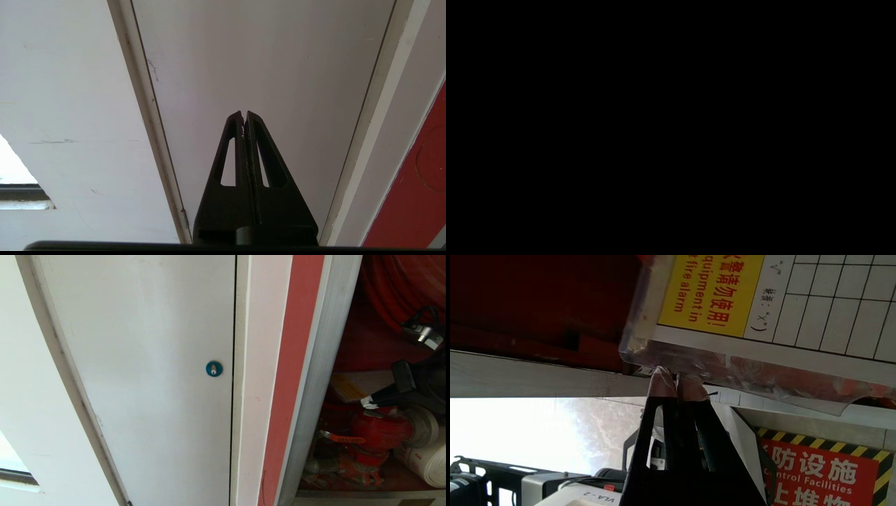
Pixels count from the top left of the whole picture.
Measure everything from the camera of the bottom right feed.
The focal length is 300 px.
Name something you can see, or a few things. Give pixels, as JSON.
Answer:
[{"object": "inspection card", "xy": [814, 293]}]

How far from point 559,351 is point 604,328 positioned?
0.222 ft

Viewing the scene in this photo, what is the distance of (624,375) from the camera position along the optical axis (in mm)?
293

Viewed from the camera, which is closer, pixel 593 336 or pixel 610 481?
pixel 593 336

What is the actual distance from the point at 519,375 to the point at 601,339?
109 millimetres

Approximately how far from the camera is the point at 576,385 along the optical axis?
221 mm

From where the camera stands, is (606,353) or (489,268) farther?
(606,353)

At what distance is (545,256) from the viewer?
20.1 centimetres

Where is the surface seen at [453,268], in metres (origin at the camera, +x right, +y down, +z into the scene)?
(-0.112, -0.058, 0.145)

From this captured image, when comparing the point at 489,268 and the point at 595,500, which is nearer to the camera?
the point at 489,268

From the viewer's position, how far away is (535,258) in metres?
0.193

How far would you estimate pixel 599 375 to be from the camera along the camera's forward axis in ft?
0.823

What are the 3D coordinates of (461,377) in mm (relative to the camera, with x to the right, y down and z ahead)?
(-104, -2, 139)

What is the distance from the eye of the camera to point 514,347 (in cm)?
17.7

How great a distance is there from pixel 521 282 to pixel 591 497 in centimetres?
46.3

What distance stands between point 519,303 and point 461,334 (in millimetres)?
46

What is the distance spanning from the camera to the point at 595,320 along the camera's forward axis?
260 millimetres

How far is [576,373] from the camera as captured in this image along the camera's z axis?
0.725 feet
